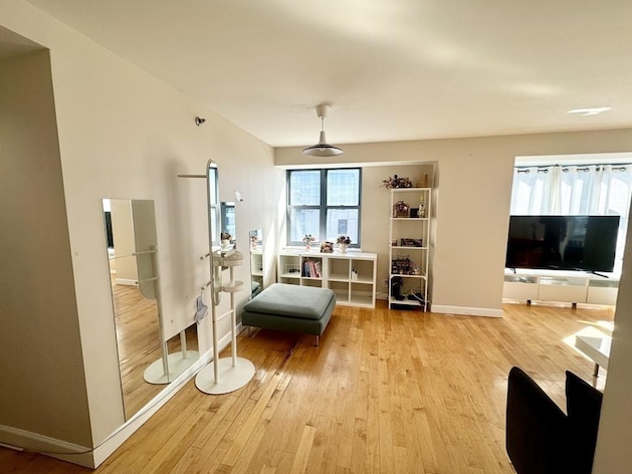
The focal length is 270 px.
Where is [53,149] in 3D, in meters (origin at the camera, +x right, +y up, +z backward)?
(-1.29, 0.43, -1.30)

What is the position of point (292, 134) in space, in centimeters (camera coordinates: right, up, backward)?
(-29, 127, -326)

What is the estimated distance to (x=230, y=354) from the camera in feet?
8.70

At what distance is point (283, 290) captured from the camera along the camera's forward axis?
3.34m

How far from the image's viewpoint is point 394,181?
3.88 m

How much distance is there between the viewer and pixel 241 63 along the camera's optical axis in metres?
1.67

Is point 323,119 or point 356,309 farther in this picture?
point 356,309

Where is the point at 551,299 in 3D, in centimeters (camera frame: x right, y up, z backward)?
(349, -93, -395)

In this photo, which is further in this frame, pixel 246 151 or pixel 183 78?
pixel 246 151

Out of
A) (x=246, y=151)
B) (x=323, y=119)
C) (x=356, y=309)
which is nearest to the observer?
(x=323, y=119)

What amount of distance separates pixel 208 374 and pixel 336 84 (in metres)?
2.59

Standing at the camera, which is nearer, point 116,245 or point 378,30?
point 378,30

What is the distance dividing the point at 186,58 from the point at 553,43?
210 centimetres

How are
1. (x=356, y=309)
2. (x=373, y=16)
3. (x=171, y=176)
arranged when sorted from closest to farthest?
(x=373, y=16) < (x=171, y=176) < (x=356, y=309)

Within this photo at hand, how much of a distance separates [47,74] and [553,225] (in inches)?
206

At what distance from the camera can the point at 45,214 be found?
1.36 metres

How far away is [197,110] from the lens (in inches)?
90.5

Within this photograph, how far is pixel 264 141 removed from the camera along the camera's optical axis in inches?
142

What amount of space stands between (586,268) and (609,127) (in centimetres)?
188

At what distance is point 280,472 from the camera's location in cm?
146

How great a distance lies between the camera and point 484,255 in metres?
3.51

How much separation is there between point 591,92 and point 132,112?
11.0 ft

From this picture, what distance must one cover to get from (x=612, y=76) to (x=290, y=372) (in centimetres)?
327
